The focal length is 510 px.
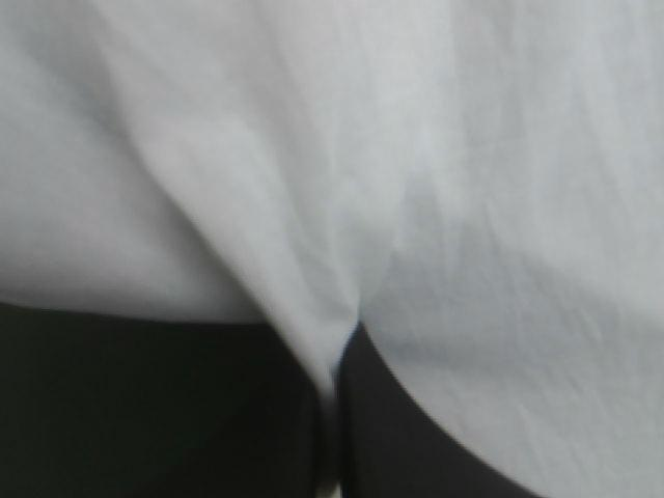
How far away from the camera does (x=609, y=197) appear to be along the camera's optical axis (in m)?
0.109

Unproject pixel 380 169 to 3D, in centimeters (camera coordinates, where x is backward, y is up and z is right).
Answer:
(-10.8, 1.1, 1.1)

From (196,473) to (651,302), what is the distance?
107 millimetres

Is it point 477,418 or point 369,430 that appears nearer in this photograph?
point 369,430

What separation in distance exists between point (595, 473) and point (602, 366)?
0.114 ft

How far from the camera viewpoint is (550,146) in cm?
10.5

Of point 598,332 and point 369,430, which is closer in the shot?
point 369,430

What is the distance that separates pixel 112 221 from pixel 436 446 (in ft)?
0.245

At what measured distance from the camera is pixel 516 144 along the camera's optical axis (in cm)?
10.6

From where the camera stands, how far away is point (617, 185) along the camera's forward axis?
10.8 cm

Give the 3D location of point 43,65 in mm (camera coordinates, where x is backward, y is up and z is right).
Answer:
(-97, 30, -54)

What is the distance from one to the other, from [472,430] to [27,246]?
111mm

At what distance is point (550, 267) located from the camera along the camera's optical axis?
0.115 metres

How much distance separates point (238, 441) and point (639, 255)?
3.74 inches

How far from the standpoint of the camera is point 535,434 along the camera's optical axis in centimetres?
13.2

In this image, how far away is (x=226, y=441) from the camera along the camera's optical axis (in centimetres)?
7.1

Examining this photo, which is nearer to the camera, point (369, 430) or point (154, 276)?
point (369, 430)

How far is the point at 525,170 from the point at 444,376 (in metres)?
0.053

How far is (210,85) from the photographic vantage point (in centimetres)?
10.1

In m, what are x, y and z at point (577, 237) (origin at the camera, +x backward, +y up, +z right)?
(-0.112, -0.003, 0.054)

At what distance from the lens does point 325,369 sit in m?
0.099
